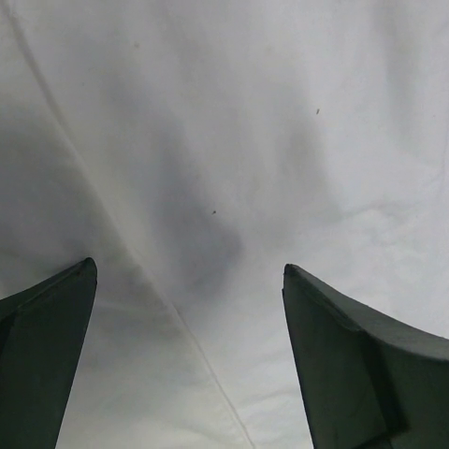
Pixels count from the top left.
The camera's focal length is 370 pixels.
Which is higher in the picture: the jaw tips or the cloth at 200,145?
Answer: the cloth at 200,145
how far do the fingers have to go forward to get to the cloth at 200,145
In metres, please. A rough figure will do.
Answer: 0.04 m
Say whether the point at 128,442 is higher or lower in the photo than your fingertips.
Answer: lower
